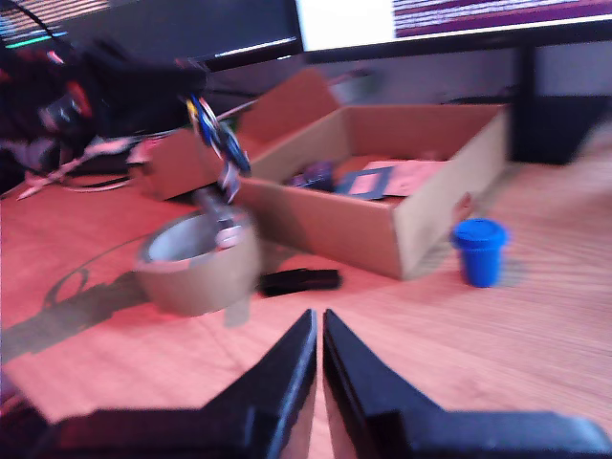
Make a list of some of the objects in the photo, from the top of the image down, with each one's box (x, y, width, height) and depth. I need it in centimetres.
computer monitor: [0, 0, 302, 70], 64.7 cm
computer monitor: [297, 0, 315, 62], 58.2 cm
open cardboard box: [148, 69, 360, 209], 61.9 cm
pink paper: [365, 160, 80, 37], 48.5 cm
black plastic object: [287, 162, 48, 30], 48.0 cm
blue card: [336, 166, 57, 34], 49.2 cm
beige tape roll: [136, 208, 125, 109], 34.9 cm
blue plastic cup: [452, 219, 56, 69], 29.7 cm
black plastic object: [259, 269, 82, 27], 36.3 cm

